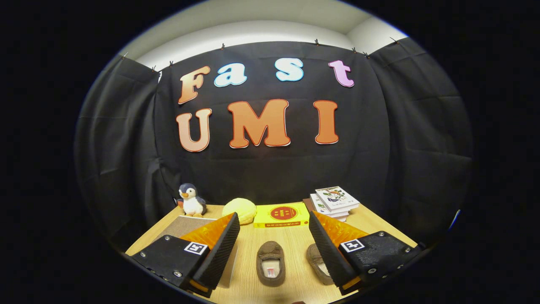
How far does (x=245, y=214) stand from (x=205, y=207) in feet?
0.858

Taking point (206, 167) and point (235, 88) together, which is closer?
point (235, 88)

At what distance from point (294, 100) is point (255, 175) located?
0.561m

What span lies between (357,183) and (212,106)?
1.128 meters

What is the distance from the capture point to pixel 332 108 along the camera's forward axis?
2.466 feet

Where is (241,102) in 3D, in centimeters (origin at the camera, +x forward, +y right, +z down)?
(73.8, -18.8, -37.0)

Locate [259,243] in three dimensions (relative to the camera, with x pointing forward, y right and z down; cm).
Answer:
(42.5, -5.4, 37.4)

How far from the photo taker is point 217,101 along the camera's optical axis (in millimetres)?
747

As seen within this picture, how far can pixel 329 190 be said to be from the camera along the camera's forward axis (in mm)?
682

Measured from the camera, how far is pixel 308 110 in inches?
29.63

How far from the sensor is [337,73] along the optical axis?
0.719 meters

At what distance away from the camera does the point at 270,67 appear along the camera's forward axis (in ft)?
2.341

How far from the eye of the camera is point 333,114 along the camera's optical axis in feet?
2.485

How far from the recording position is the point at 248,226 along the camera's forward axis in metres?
0.543

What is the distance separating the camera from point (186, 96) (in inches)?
29.55

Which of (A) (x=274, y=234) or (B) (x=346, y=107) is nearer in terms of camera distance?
(A) (x=274, y=234)

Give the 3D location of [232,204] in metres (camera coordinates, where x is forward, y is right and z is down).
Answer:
(0.556, -0.179, 0.237)

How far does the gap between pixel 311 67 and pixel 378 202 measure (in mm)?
1263

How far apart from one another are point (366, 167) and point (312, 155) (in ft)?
1.403

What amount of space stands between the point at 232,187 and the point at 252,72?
2.780 ft
